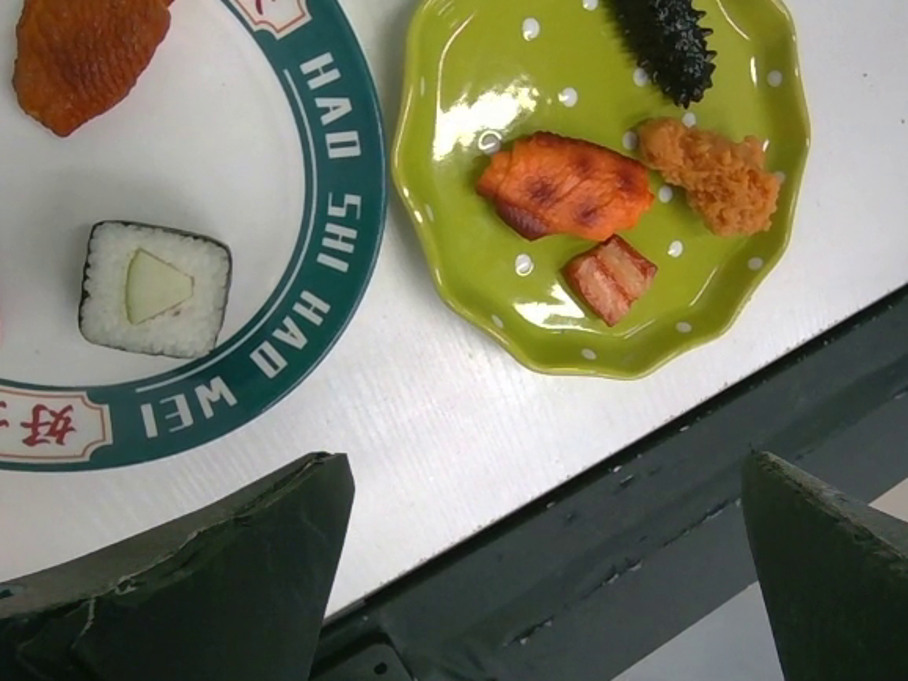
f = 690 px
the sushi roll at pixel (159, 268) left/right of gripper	left
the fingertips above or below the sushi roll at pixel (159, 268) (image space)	below
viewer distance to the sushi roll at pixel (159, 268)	0.217 m
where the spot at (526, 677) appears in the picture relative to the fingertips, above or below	below
